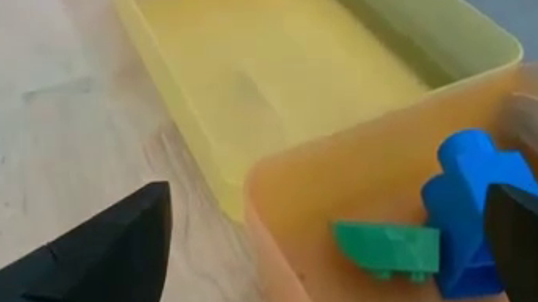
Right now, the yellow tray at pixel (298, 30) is 295 millimetres from the gripper tips.
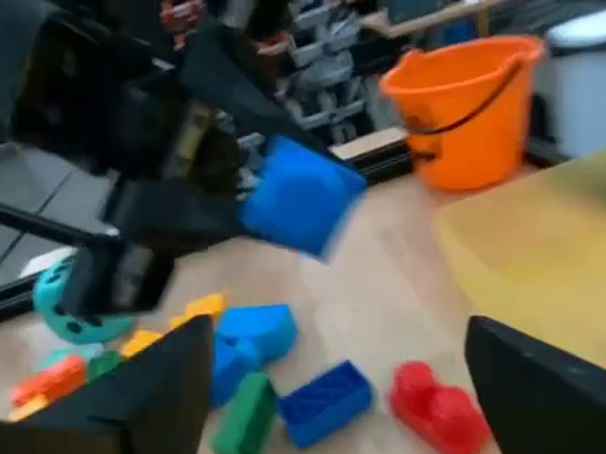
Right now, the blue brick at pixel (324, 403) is 215 millimetres from the gripper tips.
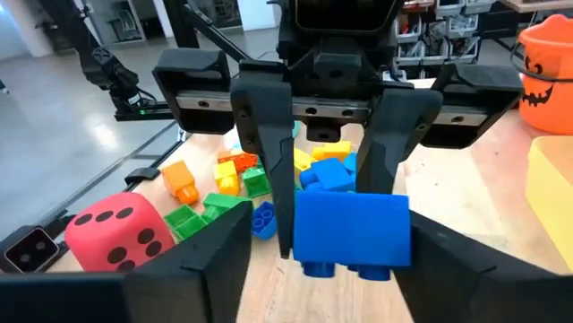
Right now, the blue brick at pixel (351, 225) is 26 millimetres from the gripper tips.
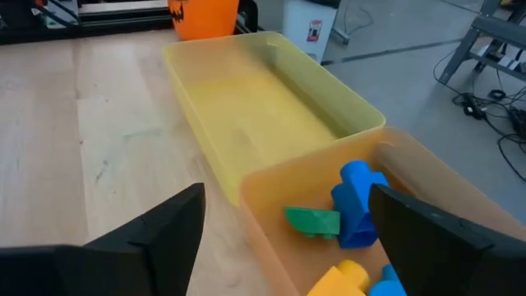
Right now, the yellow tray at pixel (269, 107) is 293 millimetres from the gripper tips.
